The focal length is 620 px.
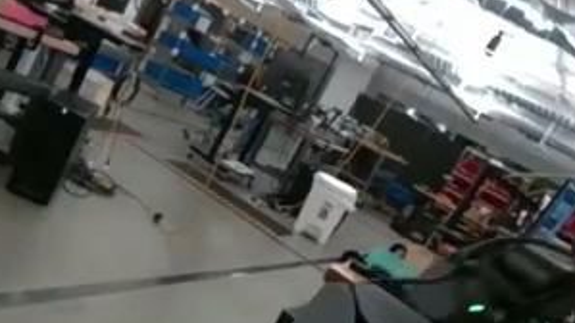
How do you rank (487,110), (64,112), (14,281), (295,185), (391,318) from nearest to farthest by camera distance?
(391,318) → (14,281) → (64,112) → (487,110) → (295,185)

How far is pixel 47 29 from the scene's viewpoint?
3786 millimetres

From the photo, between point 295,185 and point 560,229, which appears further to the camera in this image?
point 295,185

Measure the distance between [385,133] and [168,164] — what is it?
208.7 cm

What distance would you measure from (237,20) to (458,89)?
2.144 meters

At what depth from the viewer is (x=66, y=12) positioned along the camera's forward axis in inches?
162.20

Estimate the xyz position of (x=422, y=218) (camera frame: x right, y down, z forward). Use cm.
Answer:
(123.0, 52.3, 564.6)

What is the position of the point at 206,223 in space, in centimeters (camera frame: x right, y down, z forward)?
(-63.3, 49.8, 489.7)

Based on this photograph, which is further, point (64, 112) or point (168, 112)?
point (168, 112)

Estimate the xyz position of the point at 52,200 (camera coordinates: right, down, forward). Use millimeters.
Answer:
(-1416, 243, 3772)

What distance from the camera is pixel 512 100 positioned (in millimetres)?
5439

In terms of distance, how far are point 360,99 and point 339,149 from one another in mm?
510

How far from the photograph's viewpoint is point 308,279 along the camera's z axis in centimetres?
482.8

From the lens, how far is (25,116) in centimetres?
360.5

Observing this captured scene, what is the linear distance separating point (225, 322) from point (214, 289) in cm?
39.9

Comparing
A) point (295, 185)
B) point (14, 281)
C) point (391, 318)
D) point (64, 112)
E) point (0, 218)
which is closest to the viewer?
point (391, 318)

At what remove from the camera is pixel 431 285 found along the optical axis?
1.840 ft

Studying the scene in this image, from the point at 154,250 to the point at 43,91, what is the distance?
1.180 metres

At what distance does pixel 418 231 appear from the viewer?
5.651 meters

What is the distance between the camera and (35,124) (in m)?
3.607

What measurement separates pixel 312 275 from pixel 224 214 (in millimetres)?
943

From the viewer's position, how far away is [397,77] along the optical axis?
230.92 inches

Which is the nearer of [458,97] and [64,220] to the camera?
[64,220]
